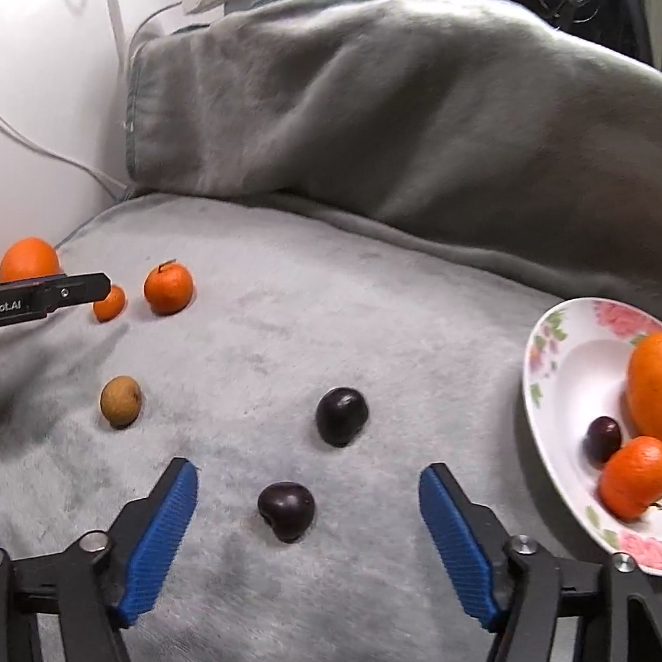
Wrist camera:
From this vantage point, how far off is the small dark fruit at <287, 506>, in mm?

It's roughly 148 mm from the lens.

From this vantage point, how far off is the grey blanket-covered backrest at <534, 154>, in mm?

It's roughly 185 mm from the lens.

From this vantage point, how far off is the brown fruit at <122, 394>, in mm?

It's roughly 192 mm from the lens.

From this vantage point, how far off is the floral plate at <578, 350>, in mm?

It's roughly 186 mm from the lens.

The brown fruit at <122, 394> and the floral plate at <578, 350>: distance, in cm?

roughly 26.6 cm

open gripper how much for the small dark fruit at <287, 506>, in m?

Maybe 0.022 m.

